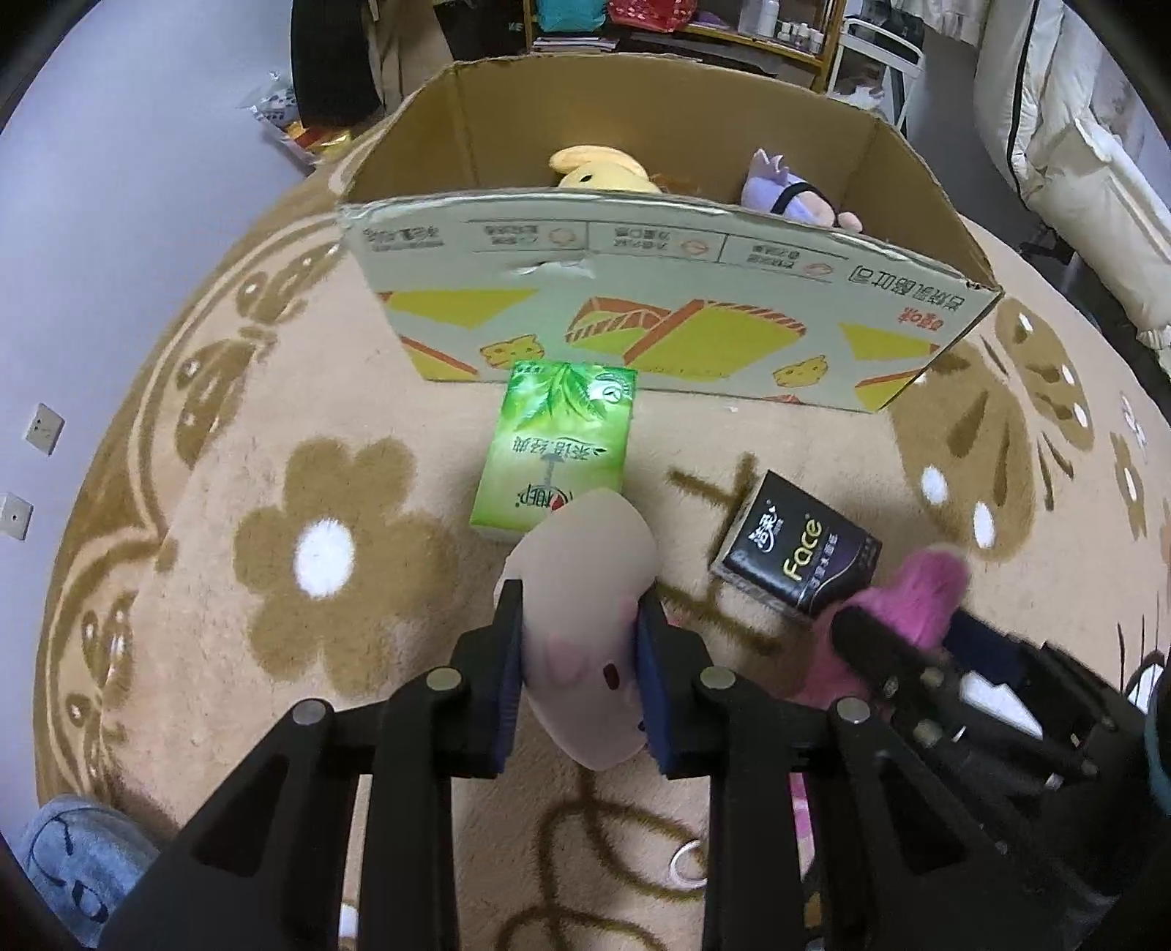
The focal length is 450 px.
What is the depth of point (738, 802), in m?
0.047
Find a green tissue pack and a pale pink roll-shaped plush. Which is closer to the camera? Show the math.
Green tissue pack: pixel (563, 427), depth ≈ 17.2 cm
Pale pink roll-shaped plush: pixel (587, 566), depth ≈ 10.7 cm
Depths: 10.7 < 17.2
Closer to the camera: pale pink roll-shaped plush
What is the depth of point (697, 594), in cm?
17.9
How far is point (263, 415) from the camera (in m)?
0.207
